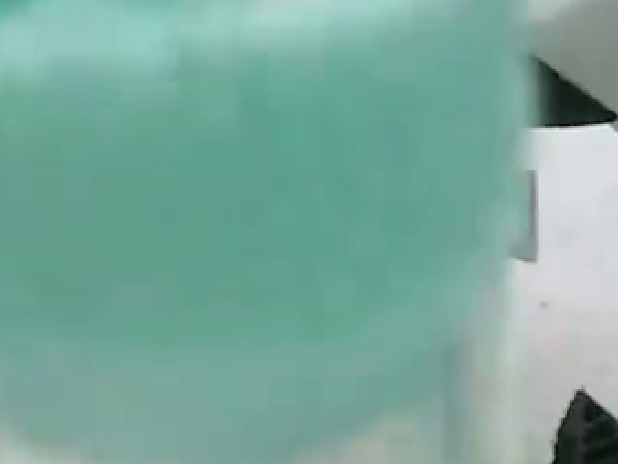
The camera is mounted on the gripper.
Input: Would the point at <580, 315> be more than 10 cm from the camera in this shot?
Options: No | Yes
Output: Yes
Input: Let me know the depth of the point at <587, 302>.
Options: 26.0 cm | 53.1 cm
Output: 26.0 cm
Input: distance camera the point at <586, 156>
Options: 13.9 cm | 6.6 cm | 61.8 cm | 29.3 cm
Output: 29.3 cm
